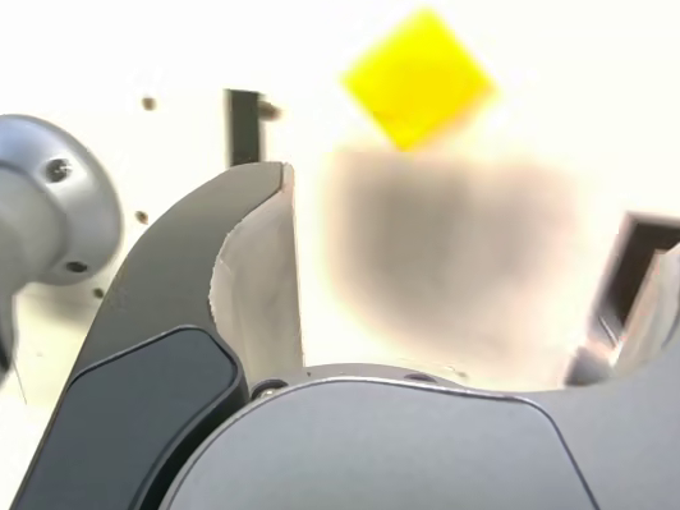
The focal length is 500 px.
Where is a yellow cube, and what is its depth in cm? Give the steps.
Location: (417, 82)
Opposite edges: (375, 118), (461, 47)
Apparent size = sqrt((461 - 375)^2 + (118 - 47)^2) = 112 px
Actual size: about 3.8 cm
Distance from the camera = focal length * actual size / apparent size = 500 * 3.8 / 112 = 17.0 cm
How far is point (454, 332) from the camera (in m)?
0.272
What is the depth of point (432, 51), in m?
0.175
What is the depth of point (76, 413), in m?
0.065
